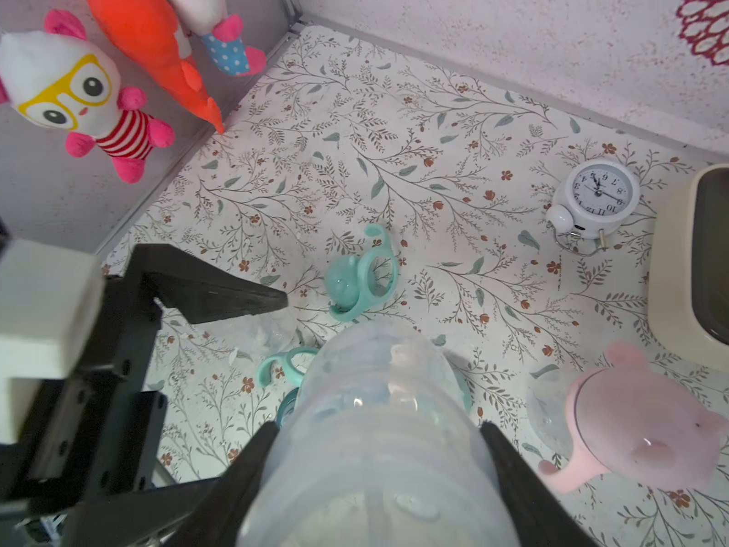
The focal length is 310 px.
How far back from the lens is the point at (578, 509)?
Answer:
In this image, the depth of the point at (578, 509) is roughly 31.1 cm.
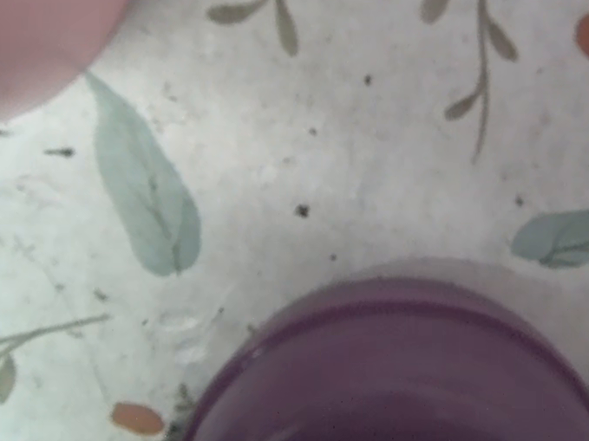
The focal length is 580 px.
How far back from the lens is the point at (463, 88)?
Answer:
In this image, the depth of the point at (463, 88) is roughly 7.7 cm.
